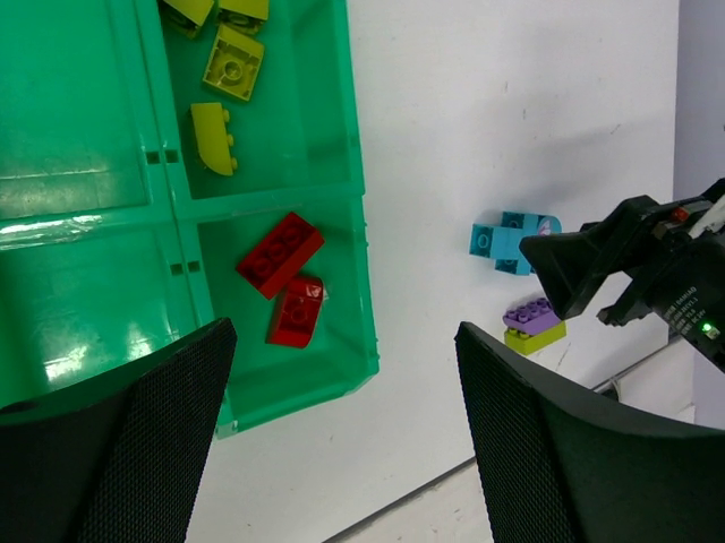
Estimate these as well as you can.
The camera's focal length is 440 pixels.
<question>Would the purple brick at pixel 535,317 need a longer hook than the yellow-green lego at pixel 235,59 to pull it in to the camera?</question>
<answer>yes</answer>
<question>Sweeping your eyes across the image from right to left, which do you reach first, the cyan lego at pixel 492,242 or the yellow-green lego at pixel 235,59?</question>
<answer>the cyan lego</answer>
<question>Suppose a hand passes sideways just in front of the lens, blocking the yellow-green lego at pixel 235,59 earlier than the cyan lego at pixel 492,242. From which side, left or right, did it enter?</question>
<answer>left</answer>
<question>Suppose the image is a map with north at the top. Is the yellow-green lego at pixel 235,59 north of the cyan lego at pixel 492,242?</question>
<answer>yes</answer>
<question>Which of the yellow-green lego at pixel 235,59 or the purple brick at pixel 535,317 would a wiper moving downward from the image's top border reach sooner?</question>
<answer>the yellow-green lego</answer>
